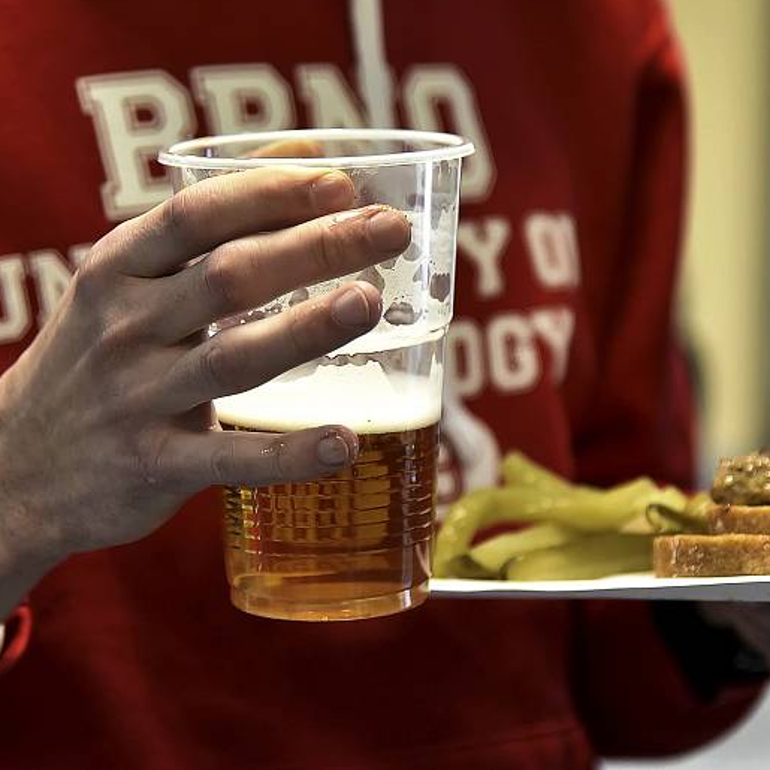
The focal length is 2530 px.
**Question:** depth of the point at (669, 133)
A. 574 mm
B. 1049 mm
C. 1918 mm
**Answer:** B

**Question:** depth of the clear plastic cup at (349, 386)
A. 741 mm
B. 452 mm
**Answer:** A

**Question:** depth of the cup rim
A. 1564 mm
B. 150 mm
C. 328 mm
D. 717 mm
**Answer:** D

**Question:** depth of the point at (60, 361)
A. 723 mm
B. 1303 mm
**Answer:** A

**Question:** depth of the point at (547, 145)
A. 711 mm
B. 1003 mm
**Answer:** B

